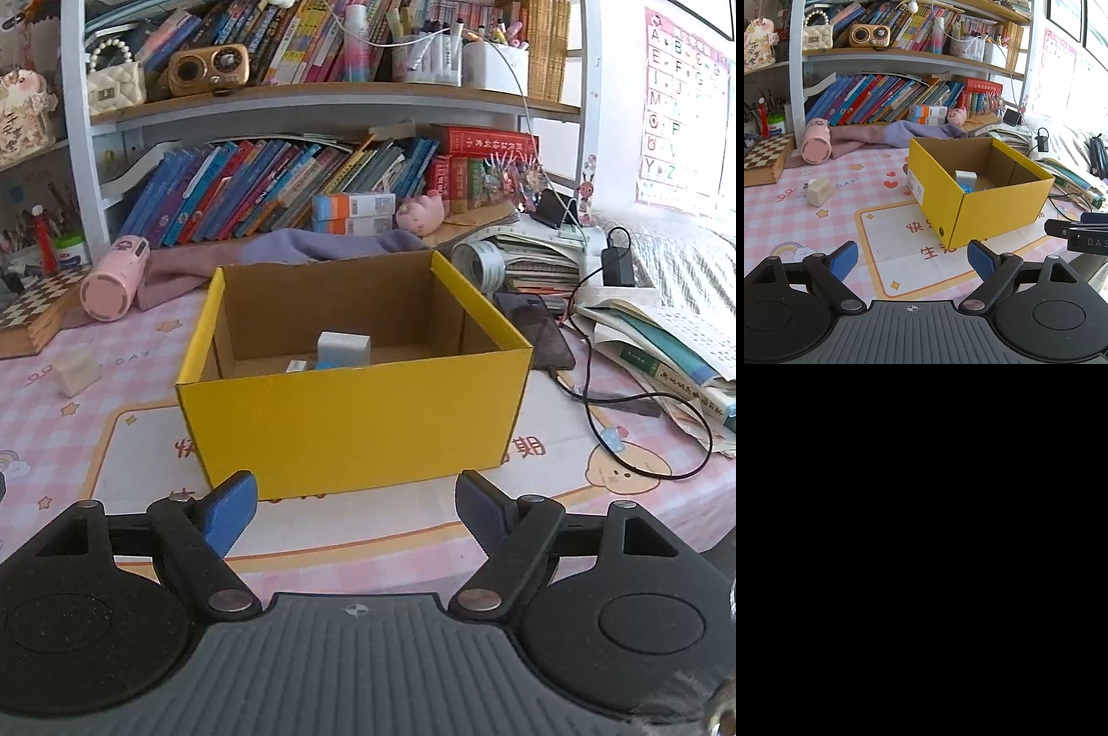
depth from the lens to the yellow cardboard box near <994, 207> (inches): 12.6
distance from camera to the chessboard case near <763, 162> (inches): 16.4
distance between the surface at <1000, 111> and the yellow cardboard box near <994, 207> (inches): 27.6
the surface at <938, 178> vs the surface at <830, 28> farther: surface at <830, 28>
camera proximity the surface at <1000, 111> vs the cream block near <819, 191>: cream block near <819, 191>
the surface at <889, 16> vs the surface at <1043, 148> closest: surface at <889, 16>
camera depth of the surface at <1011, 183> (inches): 19.3
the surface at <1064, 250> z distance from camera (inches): 14.6
